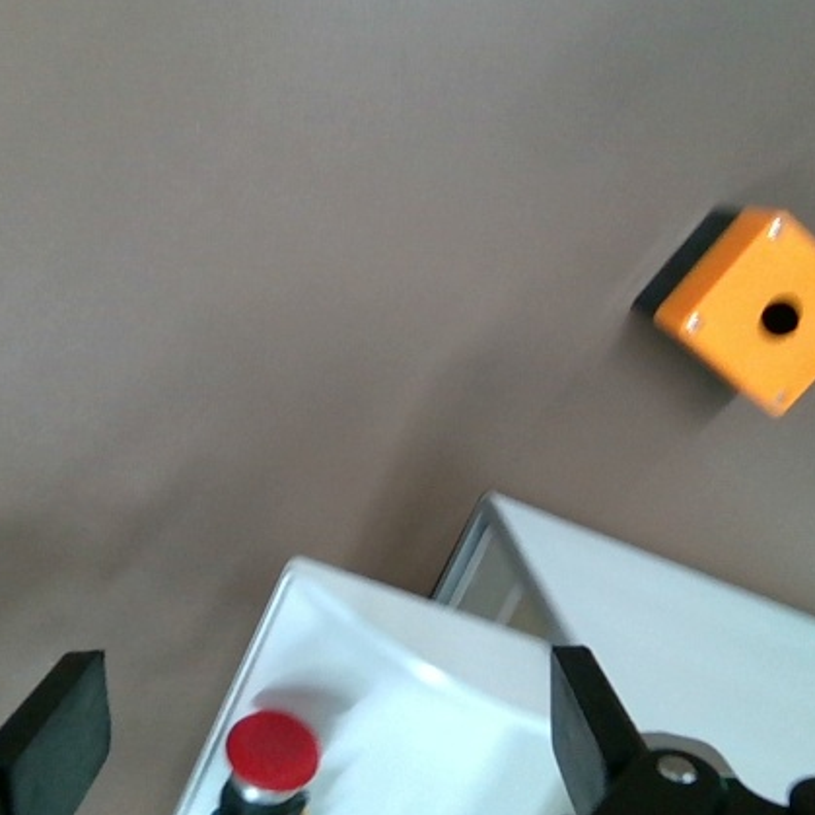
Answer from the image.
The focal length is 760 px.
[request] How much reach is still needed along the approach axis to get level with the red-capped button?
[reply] approximately 119 mm
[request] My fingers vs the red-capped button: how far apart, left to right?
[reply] left: 30 mm
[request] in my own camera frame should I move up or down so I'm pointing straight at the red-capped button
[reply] down
